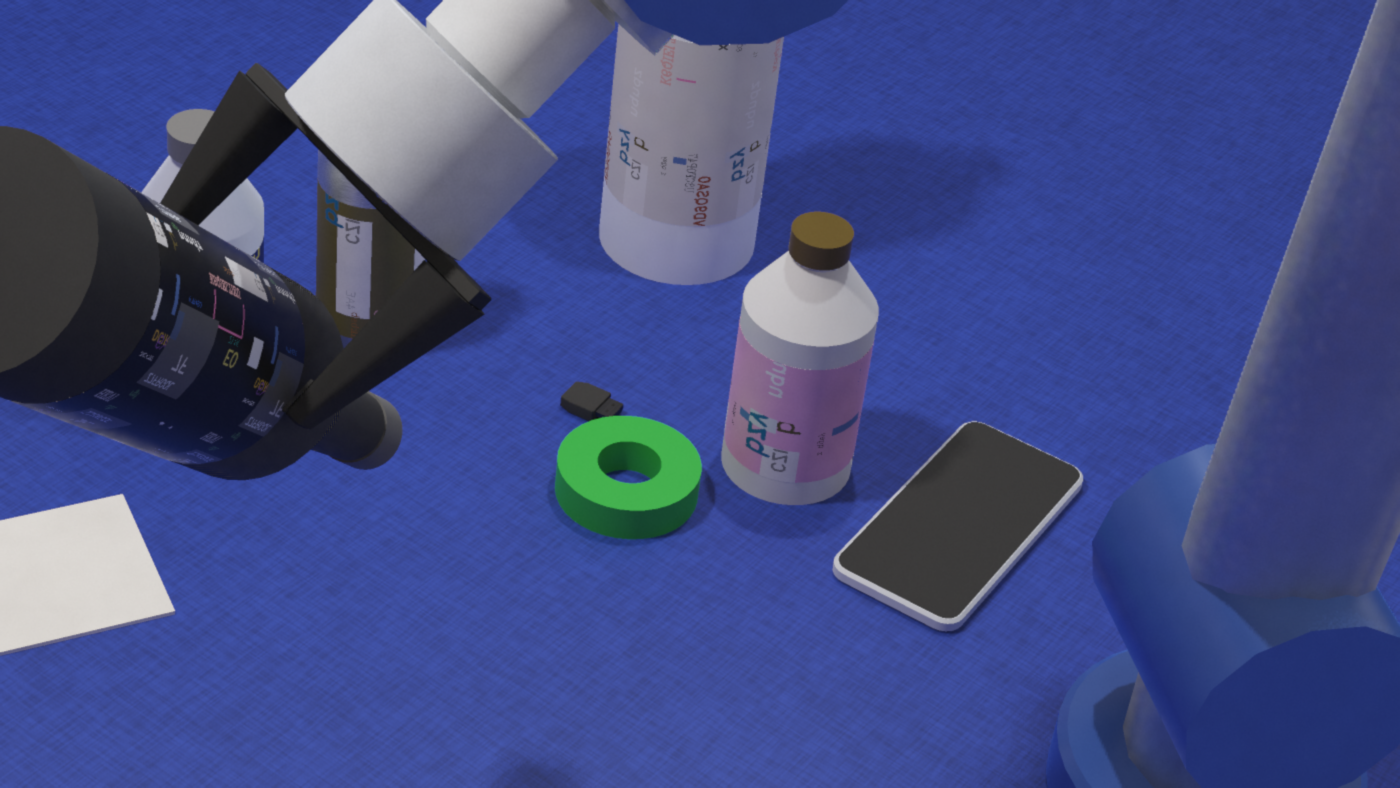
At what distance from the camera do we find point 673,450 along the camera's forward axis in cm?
134.9

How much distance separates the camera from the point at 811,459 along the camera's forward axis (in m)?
1.34

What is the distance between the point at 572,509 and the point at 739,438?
0.09 m

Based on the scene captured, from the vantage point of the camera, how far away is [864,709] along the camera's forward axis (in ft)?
4.10

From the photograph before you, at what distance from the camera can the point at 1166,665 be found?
111.9cm

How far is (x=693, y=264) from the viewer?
1.48 m

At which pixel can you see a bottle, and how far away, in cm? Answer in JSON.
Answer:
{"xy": [800, 368], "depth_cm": 130.0}

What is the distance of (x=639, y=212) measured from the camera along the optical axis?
57.74 inches

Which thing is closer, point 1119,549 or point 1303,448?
point 1303,448

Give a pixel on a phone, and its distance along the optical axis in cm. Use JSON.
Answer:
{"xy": [958, 526], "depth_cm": 134.3}

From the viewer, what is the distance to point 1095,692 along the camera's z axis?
122.3 cm

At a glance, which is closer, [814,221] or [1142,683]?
[1142,683]

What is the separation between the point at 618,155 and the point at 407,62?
0.57 m

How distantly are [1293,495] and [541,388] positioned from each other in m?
0.47

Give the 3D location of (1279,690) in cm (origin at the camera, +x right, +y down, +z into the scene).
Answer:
(23.5, 12.0, 109.7)

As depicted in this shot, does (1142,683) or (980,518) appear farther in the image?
(980,518)

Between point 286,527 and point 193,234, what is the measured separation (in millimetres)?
462

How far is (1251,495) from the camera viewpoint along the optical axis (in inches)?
42.45

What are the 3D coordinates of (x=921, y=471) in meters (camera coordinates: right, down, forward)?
(0.113, 0.039, 1.373)
